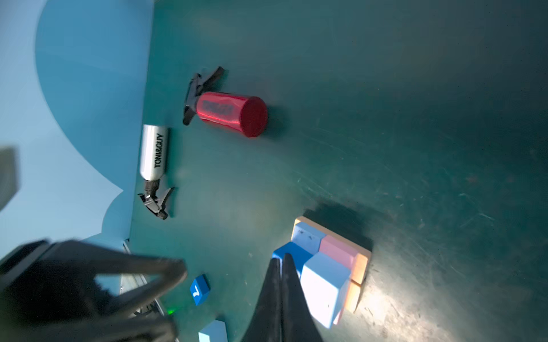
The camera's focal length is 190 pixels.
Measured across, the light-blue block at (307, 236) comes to 27 mm.
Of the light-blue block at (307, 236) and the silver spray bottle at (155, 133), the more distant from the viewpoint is the silver spray bottle.
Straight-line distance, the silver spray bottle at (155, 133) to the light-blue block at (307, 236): 376 mm.
